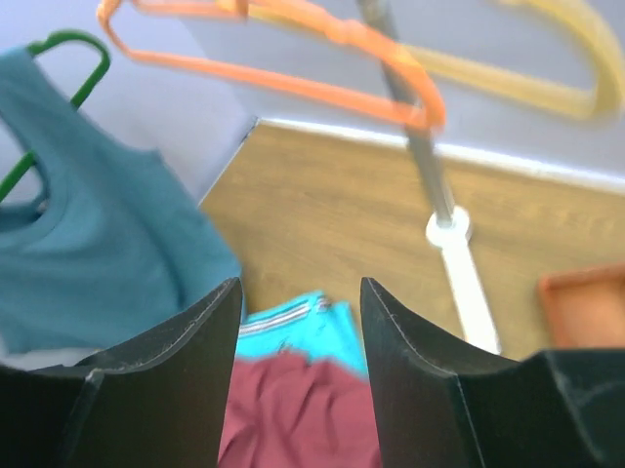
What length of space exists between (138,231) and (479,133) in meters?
0.522

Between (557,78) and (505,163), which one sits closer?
(557,78)

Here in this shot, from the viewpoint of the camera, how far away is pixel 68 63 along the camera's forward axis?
60.6 centimetres

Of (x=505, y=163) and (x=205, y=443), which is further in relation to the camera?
(x=505, y=163)

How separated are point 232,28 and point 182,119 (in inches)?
8.16

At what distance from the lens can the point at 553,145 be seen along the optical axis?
0.515 m

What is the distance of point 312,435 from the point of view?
451 millimetres

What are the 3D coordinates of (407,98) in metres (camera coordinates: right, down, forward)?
(0.083, -0.124, 0.344)

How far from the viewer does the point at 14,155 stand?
1.916ft

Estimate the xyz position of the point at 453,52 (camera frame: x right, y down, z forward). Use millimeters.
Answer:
(176, -234, 482)

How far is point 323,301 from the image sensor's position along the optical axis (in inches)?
21.39

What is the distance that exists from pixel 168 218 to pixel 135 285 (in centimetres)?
10.8

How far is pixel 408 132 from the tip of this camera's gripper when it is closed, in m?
0.285

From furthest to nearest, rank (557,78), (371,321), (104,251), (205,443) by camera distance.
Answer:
(104,251) > (557,78) > (371,321) > (205,443)

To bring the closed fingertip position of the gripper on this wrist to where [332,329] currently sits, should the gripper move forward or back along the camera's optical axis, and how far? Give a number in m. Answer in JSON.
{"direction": "forward", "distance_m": 0.371}

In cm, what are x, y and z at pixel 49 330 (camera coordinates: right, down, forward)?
(-32.4, 11.5, 46.2)

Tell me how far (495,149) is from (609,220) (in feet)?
0.595

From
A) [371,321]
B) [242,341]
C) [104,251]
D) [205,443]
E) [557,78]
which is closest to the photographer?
[205,443]

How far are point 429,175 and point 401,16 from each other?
214 mm

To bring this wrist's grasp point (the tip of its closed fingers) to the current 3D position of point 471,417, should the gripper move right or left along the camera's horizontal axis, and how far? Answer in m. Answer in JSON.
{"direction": "right", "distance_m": 0.028}

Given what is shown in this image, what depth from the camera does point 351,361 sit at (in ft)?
1.627

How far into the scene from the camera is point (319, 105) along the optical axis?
29.03 inches

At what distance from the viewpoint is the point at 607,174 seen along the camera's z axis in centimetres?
50.1

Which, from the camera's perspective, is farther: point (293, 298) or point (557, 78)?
point (293, 298)

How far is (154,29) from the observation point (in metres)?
0.689

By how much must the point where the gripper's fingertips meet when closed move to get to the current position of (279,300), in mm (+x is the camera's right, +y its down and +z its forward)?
(-51, 85, 472)

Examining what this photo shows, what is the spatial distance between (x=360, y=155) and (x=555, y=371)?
690 millimetres
